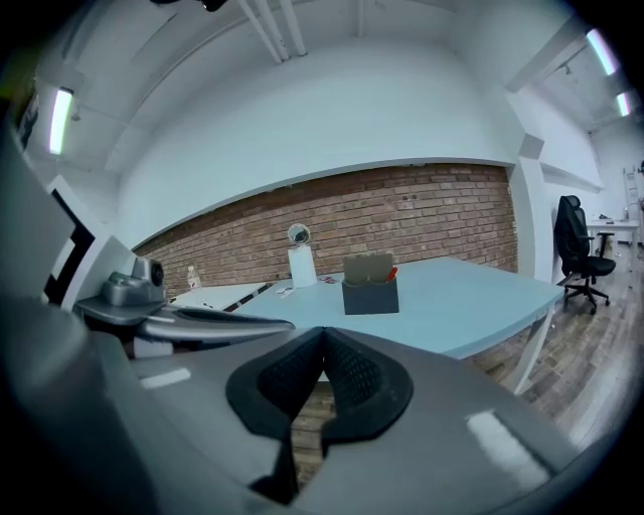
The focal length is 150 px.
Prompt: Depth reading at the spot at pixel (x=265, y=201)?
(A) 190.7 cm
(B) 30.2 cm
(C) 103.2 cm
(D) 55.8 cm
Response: C

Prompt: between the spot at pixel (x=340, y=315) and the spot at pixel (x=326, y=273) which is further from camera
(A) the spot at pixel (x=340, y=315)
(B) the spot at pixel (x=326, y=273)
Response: B

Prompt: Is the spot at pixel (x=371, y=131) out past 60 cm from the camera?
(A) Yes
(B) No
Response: A

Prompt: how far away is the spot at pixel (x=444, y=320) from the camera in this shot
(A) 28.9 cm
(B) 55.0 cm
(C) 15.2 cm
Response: A

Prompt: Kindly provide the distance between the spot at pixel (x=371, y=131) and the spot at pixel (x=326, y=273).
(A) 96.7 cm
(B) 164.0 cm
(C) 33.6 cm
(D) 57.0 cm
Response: A

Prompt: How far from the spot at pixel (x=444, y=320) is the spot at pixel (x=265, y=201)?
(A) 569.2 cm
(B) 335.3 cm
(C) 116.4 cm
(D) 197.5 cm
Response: C

